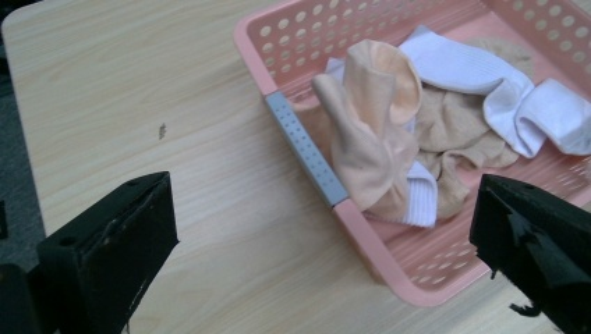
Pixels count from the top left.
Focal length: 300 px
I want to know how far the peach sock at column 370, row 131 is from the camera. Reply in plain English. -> The camera sees the peach sock at column 370, row 131 at a depth of 19.1 cm.
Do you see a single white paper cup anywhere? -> No
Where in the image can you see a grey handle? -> column 304, row 148
